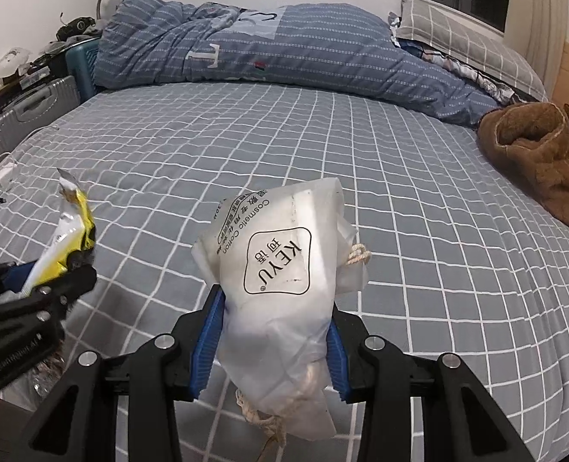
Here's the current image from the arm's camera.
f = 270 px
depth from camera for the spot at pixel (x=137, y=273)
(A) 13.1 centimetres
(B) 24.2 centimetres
B
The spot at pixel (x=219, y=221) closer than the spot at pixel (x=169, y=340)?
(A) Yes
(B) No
B
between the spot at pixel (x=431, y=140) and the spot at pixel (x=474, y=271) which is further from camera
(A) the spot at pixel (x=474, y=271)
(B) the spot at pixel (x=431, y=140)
B
